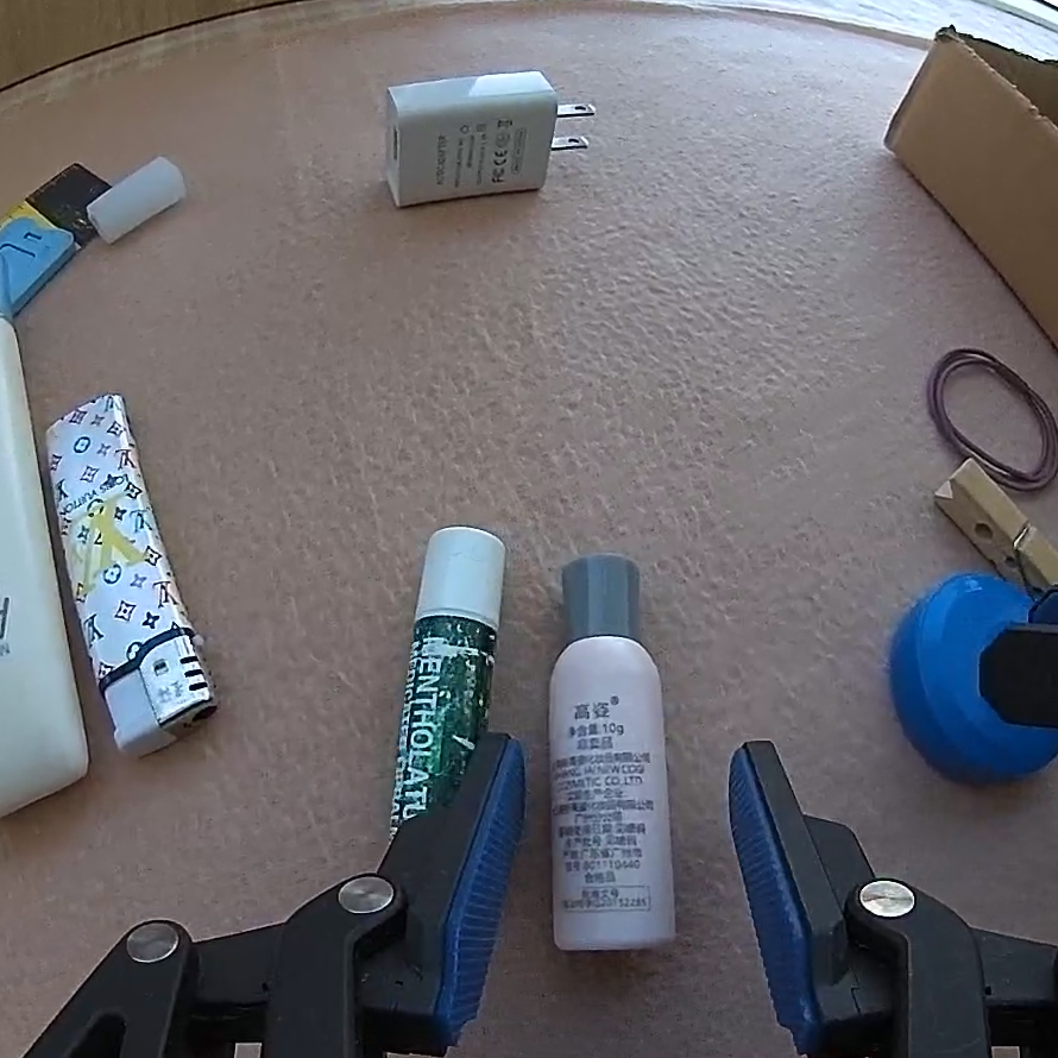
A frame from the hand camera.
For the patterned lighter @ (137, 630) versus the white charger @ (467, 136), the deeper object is the white charger.
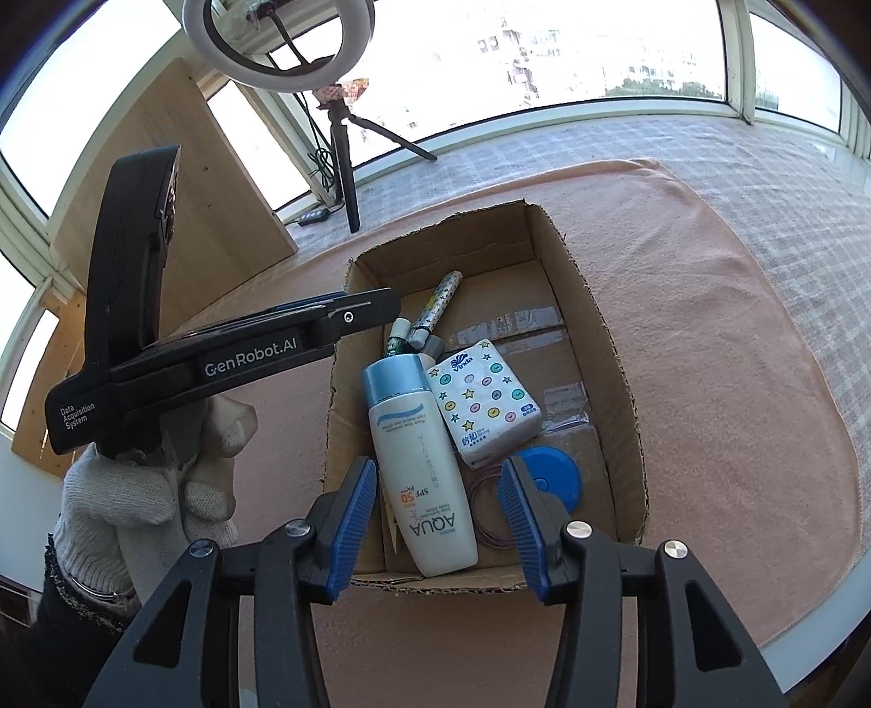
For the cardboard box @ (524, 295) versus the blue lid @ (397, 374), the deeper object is the cardboard box.
